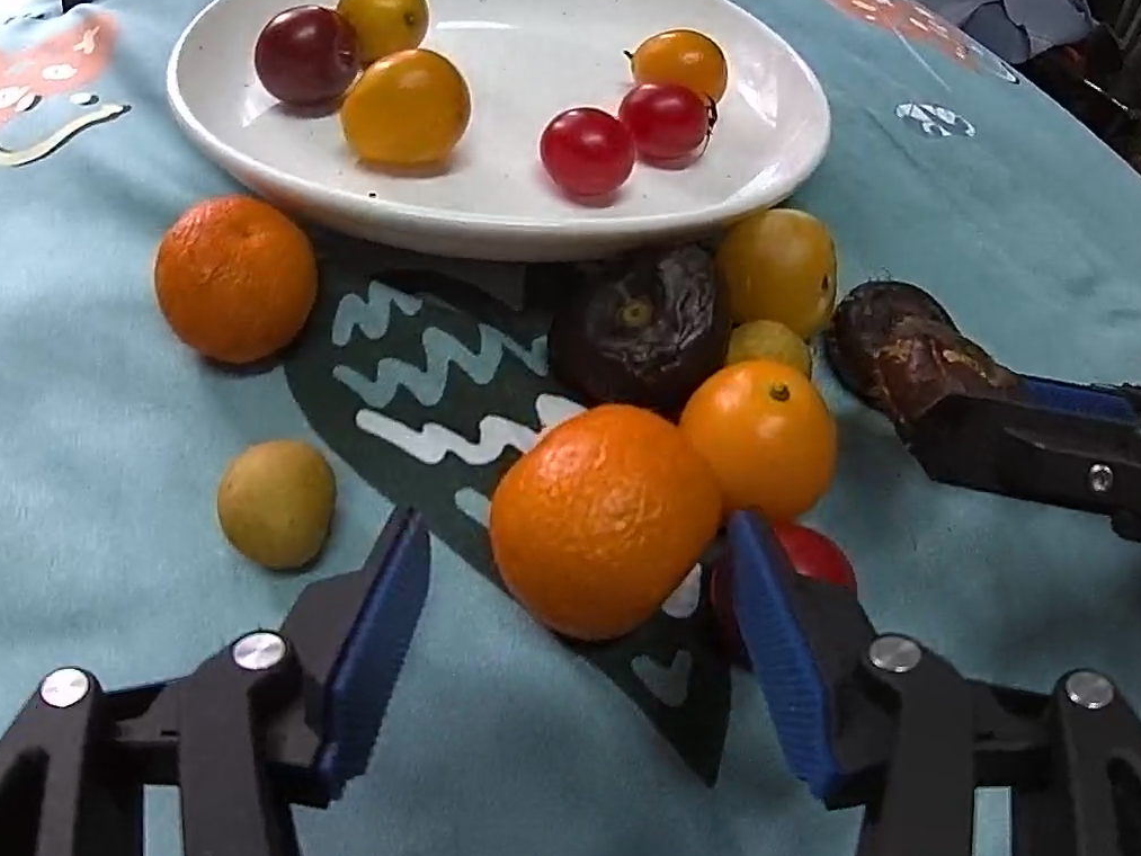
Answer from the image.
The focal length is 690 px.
Reading the scene right to left like a line of text, which comes first, the apple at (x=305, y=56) or the large orange at (x=606, y=514)?
The large orange
When rendering a z-buffer whose values increase with distance from the camera, which has the smaller value, the apple or the large orange at (x=606, y=514)?
The large orange
Which way should the camera turn, right or left, for the apple to leave the frame before whatever is at the centre of the current view does?
Right
Does the large orange at (x=606, y=514) miss out on being the less distant of it and the apple from the lens?
No
